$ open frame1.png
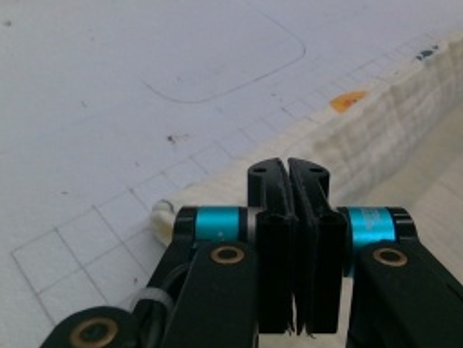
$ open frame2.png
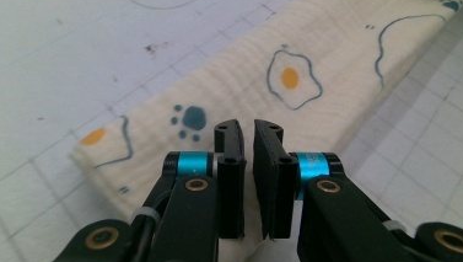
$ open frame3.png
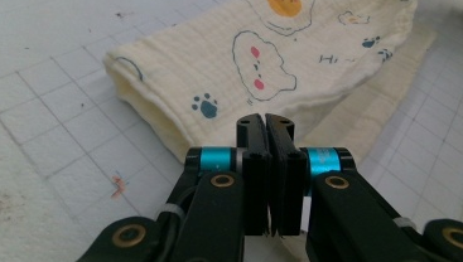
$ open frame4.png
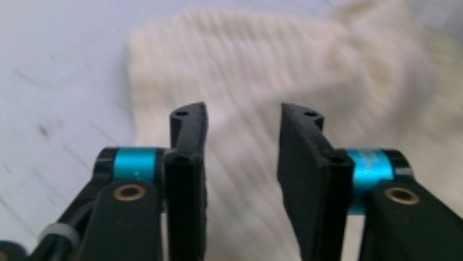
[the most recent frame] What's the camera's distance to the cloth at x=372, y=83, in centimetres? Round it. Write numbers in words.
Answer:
twenty-three centimetres
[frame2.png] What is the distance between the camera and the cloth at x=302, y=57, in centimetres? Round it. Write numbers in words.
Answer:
thirteen centimetres
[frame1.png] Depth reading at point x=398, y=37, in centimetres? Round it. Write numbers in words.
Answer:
thirty-seven centimetres
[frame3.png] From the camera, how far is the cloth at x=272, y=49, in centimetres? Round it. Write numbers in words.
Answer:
twenty-one centimetres
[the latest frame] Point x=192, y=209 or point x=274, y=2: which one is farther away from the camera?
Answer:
point x=274, y=2
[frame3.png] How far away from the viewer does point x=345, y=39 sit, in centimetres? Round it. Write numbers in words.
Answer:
twenty-three centimetres
